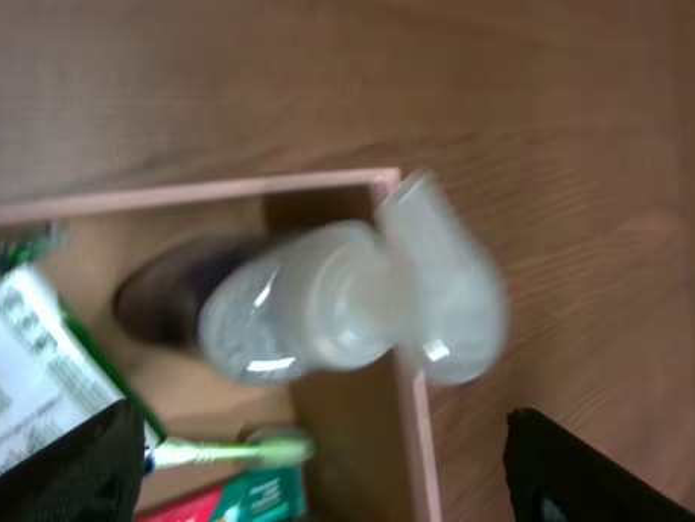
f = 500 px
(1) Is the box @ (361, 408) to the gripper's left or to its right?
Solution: Right, that's it.
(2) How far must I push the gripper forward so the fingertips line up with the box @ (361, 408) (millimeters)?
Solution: The box @ (361, 408) is 100 millimeters ahead.
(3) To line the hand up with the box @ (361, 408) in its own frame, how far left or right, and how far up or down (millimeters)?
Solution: Go 16 millimeters to the right and 92 millimeters down.
